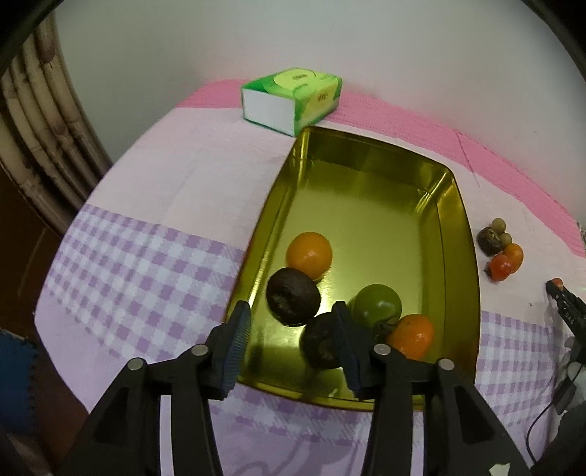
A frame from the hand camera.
Q: Need depth of the green fruit at 377,304 from the camera. I need it in inches. Number only.
A: 5.9
Q: I'd like the distance from the camera to the green tissue pack at 293,99. I need it in inches. Number only.
A: 9.5
Q: Report the point-to-point distance between the green tissue pack at 293,99 and the green fruit at 377,304. I need it in inches. Number only.
A: 10.0
Q: What distance is the gold tin tray at 462,264 from the camera at, in inches? Number only.
A: 6.5
Q: Which is at less depth: the spot at pixel 167,138 or the spot at pixel 238,254?
A: spot at pixel 238,254
